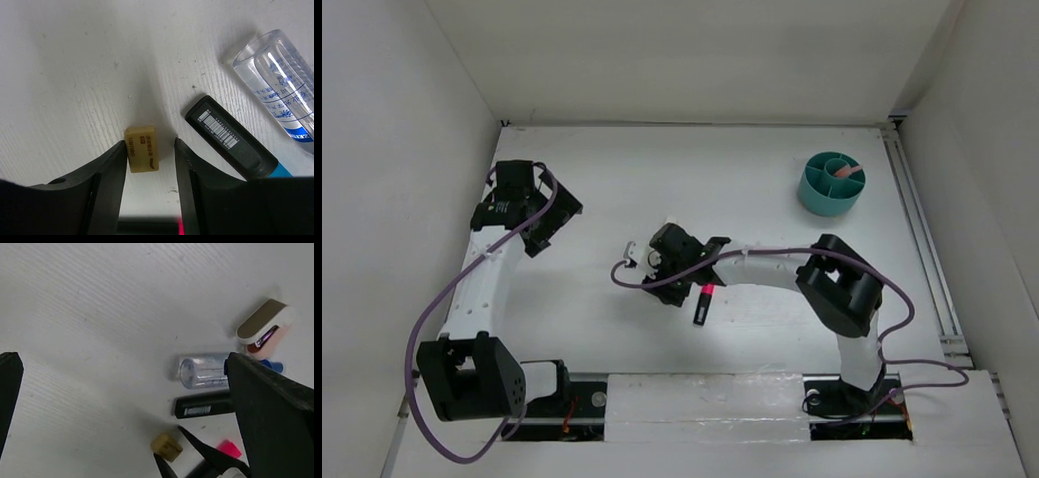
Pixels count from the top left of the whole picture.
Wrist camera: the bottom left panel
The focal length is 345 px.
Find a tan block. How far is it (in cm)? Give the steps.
Pixel: (166, 444)
Edge pixels: (156, 437), (176, 457)
Size in the image = sqrt((176 - 156)^2 + (457 - 437)^2) = 28 px
Actual size ≈ 3.2 cm
Depth = focal length * actual size / size in the image = 345 * 3.2 / 28 = 39.4 cm
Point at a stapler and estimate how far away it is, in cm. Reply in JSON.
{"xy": [264, 326], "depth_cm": 35.6}
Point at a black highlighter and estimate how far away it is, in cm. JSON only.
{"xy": [205, 407], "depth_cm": 38.0}
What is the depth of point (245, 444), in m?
0.128
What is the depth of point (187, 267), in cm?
32.4
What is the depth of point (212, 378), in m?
0.347
